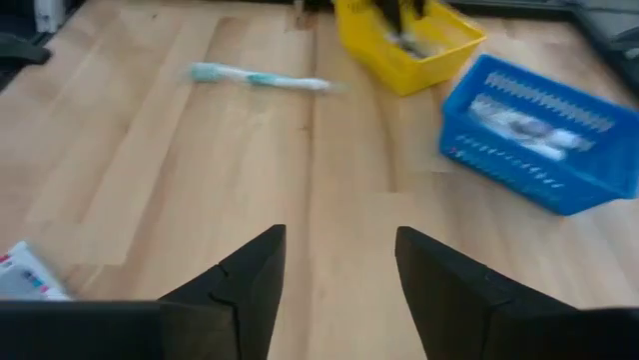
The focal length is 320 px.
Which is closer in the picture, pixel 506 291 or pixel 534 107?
pixel 506 291

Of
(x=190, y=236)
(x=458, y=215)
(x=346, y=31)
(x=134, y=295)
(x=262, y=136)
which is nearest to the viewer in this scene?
(x=134, y=295)

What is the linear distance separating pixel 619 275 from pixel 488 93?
0.198 metres

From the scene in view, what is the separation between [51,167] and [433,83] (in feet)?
1.291

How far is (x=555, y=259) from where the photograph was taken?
26.0cm

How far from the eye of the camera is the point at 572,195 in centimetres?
25.9

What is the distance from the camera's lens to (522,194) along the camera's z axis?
0.960 feet

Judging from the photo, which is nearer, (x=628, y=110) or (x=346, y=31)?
(x=628, y=110)

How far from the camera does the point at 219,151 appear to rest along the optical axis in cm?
30.6

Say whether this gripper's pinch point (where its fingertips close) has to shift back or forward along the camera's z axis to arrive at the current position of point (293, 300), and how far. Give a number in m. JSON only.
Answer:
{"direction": "forward", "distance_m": 0.121}

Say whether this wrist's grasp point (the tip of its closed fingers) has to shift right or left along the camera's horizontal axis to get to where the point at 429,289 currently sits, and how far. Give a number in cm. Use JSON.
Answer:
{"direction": "right", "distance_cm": 1.8}

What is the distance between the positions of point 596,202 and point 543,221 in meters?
0.041

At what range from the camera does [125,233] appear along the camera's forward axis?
25.3 centimetres

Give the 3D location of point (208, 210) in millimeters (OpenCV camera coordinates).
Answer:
(-90, 24, 269)

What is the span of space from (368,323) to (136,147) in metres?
0.256

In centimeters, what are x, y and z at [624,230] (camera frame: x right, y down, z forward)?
(26.7, 4.3, 27.9)

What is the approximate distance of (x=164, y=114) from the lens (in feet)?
1.085

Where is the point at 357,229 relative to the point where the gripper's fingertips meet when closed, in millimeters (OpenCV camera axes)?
(23, 21, 157)

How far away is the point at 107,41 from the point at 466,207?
1.489 ft

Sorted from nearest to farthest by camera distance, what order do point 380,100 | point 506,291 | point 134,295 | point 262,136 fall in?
1. point 506,291
2. point 134,295
3. point 262,136
4. point 380,100

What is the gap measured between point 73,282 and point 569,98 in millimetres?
448

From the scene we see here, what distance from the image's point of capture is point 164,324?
3.5 cm

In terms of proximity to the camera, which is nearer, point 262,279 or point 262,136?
point 262,279

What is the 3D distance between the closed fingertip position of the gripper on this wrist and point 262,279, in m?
0.042

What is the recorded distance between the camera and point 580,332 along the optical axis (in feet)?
0.137

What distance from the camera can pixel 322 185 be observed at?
0.952 feet

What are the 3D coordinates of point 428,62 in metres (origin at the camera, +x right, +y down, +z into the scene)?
(0.113, -0.120, 0.328)
